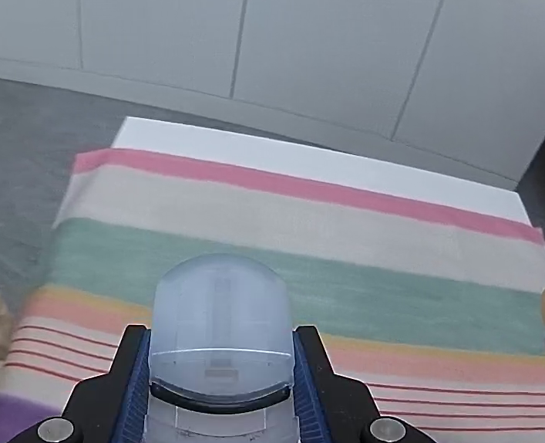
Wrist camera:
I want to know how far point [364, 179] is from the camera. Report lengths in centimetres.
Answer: 56.1 centimetres.
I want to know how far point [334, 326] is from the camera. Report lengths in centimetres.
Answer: 41.0 centimetres.
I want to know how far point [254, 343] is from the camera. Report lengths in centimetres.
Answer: 11.3 centimetres.
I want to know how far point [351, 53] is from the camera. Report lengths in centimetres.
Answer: 115.7 centimetres.
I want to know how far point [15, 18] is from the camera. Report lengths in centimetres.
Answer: 119.3 centimetres.
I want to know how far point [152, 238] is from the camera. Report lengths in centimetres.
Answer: 43.7 centimetres.
